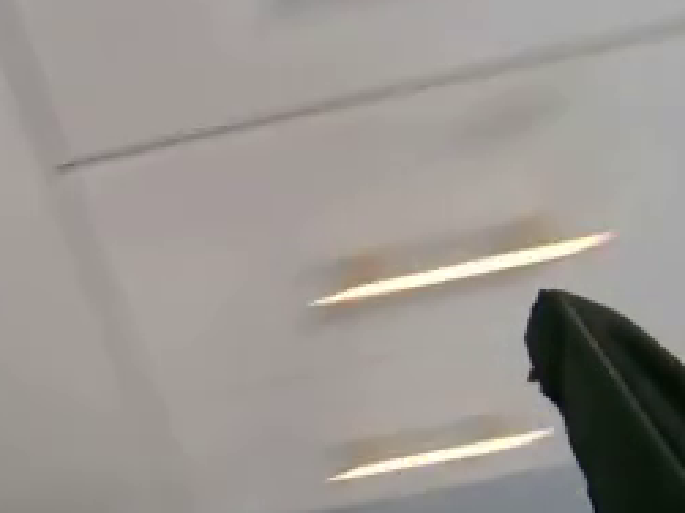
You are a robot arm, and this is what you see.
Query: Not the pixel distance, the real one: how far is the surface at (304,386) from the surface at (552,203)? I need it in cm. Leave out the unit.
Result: 17.0
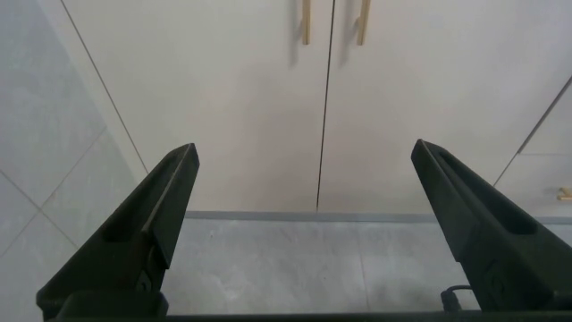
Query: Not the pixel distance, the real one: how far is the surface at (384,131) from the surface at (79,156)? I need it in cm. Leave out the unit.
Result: 51.9
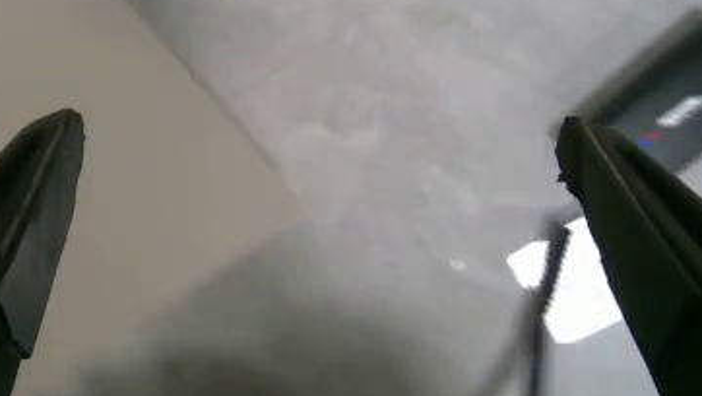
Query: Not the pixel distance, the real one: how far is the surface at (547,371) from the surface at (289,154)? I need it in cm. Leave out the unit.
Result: 35.3
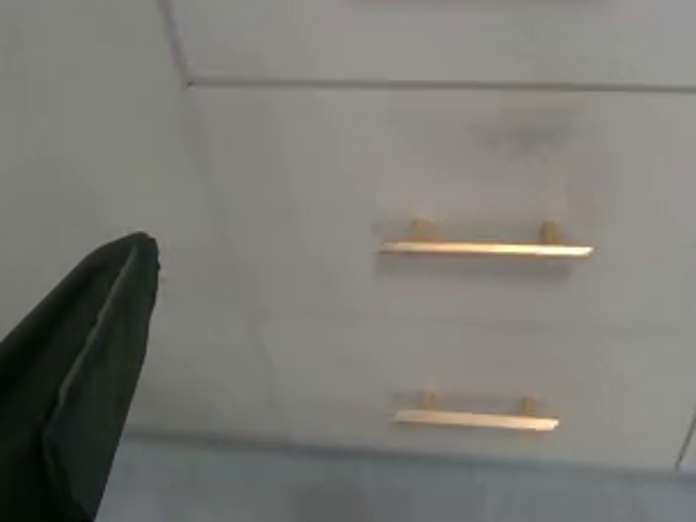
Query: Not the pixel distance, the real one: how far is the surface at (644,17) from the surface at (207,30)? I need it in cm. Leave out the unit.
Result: 23.6
